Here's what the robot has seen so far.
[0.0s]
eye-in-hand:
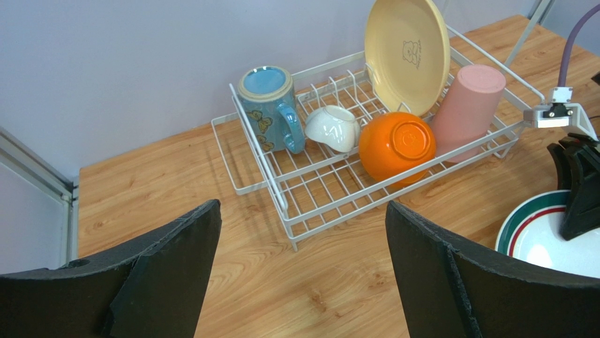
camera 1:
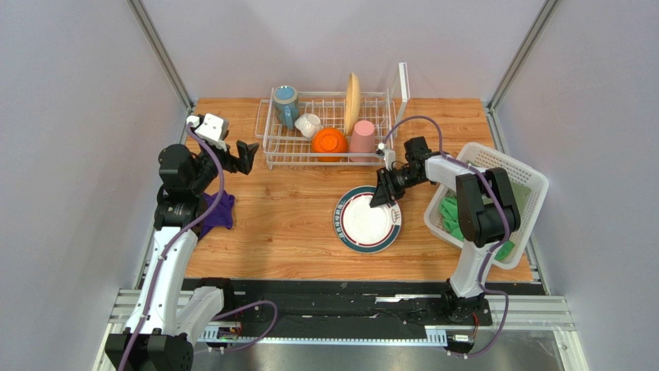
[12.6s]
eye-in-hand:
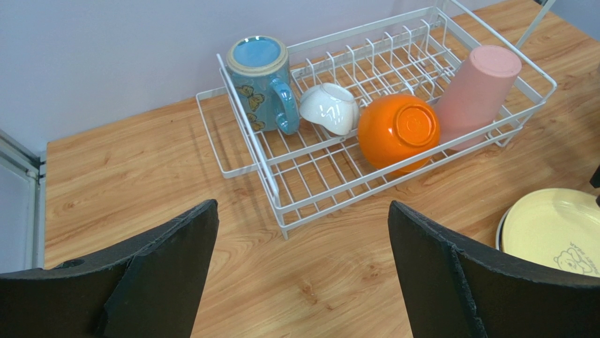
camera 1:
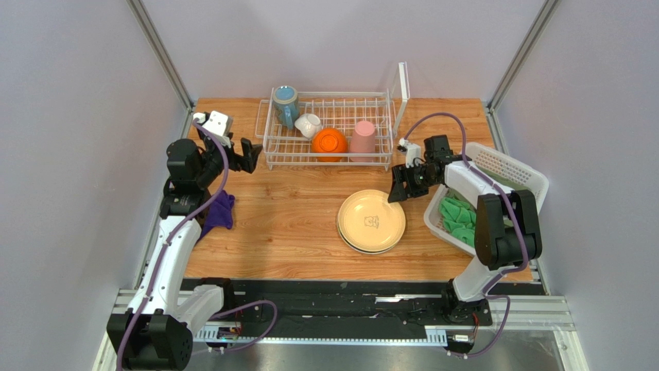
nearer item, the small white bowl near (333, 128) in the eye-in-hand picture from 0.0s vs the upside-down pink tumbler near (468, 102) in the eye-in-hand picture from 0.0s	The upside-down pink tumbler.
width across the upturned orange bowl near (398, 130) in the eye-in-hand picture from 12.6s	104 mm.
